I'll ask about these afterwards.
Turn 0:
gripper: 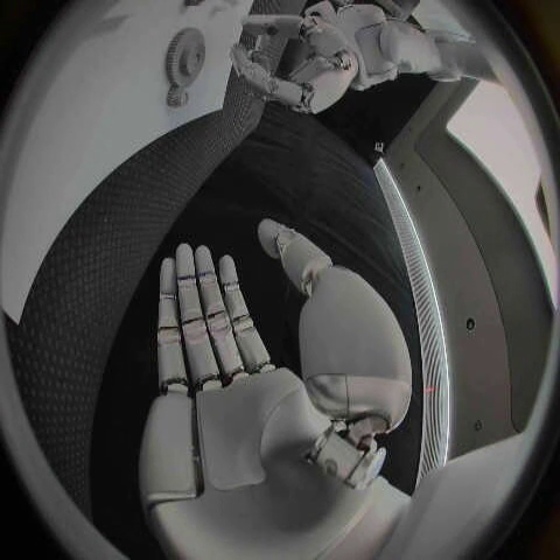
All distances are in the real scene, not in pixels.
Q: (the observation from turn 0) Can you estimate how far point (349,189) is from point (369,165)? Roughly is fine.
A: around 1.6 m
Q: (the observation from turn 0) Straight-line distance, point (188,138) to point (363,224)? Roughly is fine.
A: around 1.4 m
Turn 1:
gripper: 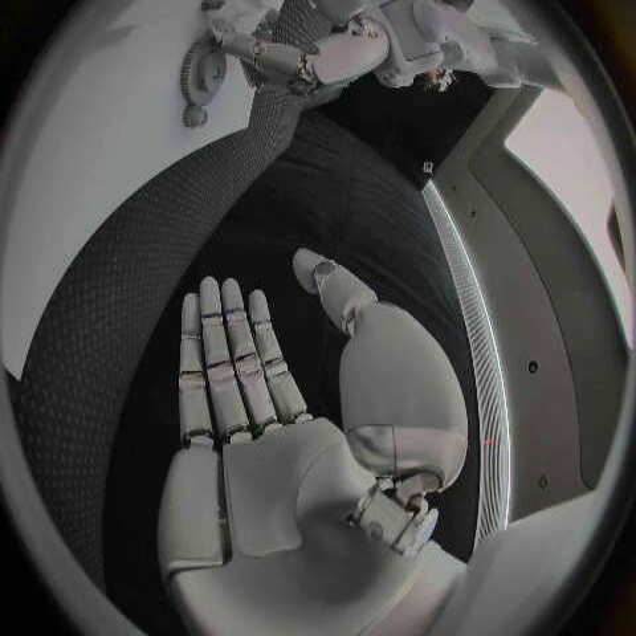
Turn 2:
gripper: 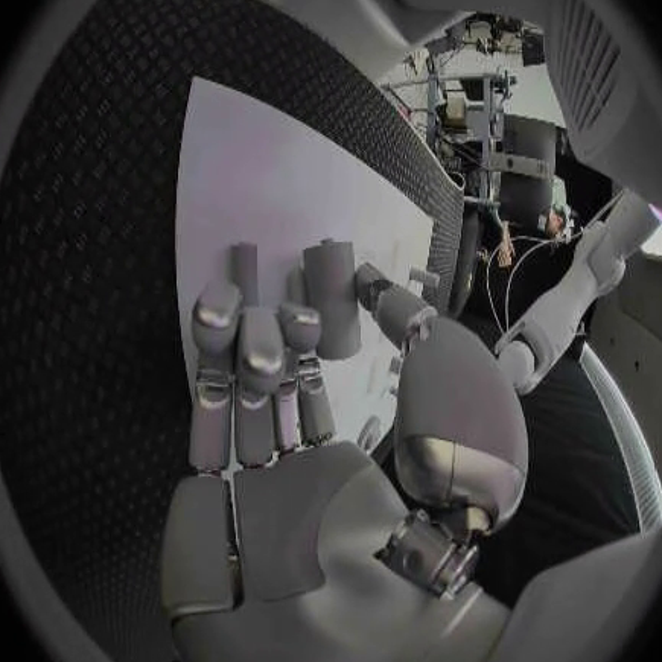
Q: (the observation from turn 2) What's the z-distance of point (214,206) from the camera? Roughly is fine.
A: around 0.1 m
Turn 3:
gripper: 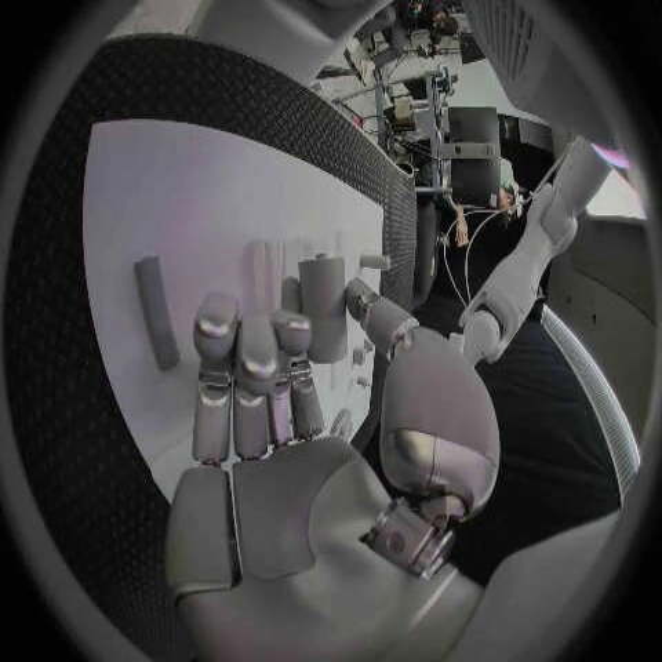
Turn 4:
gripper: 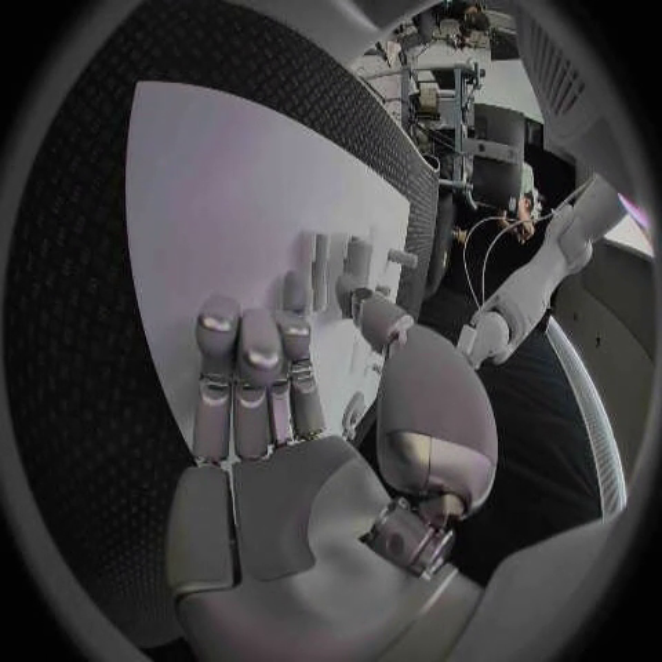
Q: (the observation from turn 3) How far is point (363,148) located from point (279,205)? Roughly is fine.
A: around 0.2 m
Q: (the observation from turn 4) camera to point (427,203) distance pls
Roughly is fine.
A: around 0.4 m
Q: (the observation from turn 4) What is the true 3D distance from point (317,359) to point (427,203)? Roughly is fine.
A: around 0.5 m
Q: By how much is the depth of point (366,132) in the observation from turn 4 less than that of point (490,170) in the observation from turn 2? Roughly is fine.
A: 0.6 m
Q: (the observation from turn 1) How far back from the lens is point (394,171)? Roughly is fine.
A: around 2.0 m
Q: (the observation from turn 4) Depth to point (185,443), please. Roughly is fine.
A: around 0.1 m
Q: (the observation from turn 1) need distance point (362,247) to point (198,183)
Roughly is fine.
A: around 0.9 m
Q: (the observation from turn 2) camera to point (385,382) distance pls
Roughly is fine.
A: around 0.3 m
